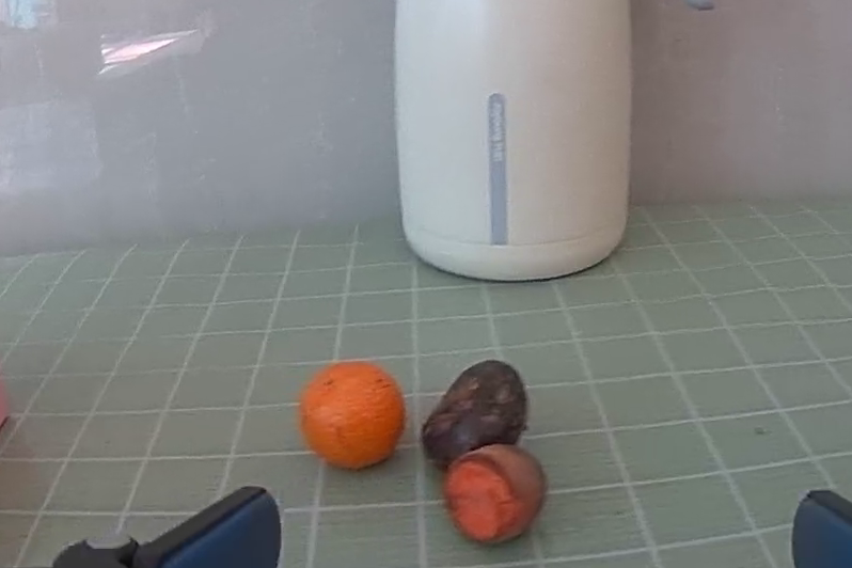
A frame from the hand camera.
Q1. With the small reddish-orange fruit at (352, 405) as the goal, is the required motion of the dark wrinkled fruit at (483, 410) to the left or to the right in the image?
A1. Left

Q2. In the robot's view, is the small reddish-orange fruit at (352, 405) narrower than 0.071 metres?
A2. Yes

